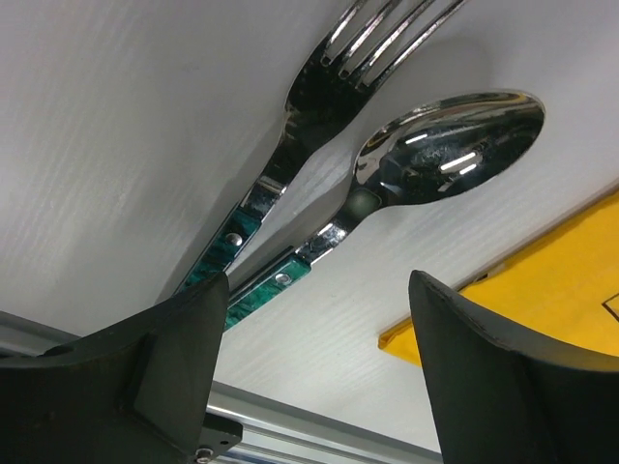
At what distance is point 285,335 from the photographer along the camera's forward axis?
20.7 centimetres

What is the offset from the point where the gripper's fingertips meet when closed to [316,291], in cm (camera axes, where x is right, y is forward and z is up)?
(0.0, 3.5, -0.9)

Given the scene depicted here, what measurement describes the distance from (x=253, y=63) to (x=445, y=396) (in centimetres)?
11.3

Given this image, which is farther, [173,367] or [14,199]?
[14,199]

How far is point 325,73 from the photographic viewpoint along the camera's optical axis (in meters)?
0.114

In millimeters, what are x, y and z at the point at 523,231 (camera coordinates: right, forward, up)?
(92, 165, 0)

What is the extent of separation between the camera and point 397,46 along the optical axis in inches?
4.42

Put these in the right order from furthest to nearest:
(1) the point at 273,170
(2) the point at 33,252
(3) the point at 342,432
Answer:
(3) the point at 342,432 → (2) the point at 33,252 → (1) the point at 273,170

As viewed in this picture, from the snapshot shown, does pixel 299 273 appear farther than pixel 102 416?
Yes

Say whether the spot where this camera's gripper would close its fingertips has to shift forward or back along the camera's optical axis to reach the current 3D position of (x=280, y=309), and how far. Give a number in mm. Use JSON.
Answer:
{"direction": "forward", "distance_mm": 43}

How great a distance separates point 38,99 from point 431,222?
0.148 metres

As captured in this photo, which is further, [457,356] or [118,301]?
[118,301]

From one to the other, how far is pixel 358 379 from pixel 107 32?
0.221 m

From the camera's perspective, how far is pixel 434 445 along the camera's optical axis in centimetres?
32.5

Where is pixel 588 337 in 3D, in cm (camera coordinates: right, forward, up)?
(16.1, 21.9, -6.2)

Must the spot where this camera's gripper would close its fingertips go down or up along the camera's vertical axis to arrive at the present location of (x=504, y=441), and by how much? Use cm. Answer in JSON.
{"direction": "down", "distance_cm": 2.2}

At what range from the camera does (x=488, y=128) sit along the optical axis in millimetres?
110

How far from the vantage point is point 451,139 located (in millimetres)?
114

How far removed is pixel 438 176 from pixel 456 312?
0.046 metres

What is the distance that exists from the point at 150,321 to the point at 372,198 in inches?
3.34

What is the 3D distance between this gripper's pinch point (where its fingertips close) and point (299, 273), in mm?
13

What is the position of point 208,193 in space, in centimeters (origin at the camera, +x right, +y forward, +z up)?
(-4.1, 14.4, 1.5)

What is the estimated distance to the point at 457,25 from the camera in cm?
11.0

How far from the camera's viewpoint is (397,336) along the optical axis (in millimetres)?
207

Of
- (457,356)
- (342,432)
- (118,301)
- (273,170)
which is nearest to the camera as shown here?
(457,356)

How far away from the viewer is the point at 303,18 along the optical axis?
4.22 inches

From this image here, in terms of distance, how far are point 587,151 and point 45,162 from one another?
0.198 m
